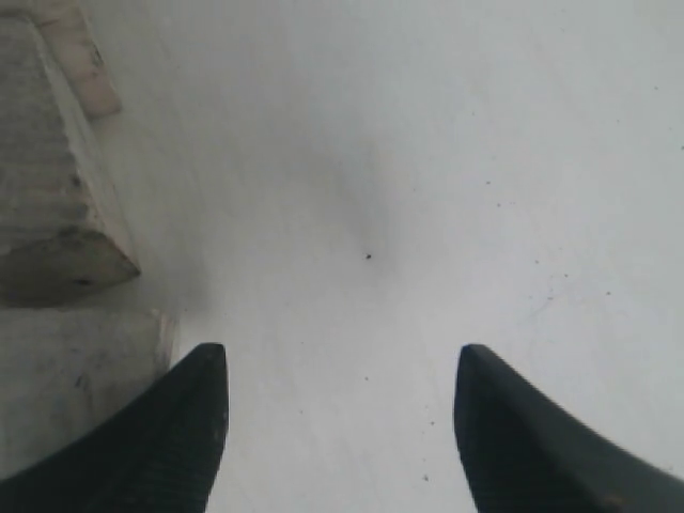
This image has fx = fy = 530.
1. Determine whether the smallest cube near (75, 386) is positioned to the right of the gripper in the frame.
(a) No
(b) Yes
a
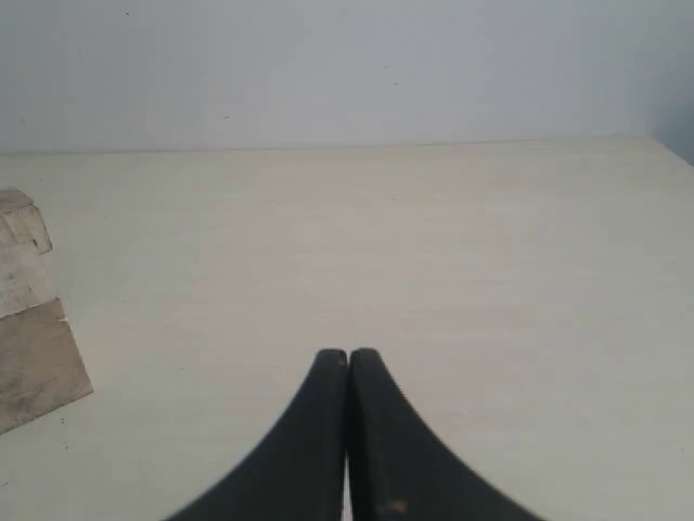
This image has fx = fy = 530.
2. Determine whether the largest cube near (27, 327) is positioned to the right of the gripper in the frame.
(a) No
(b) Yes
a
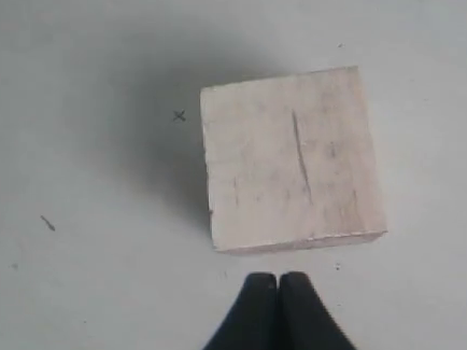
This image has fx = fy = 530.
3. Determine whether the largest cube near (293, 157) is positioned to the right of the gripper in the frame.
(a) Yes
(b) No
a
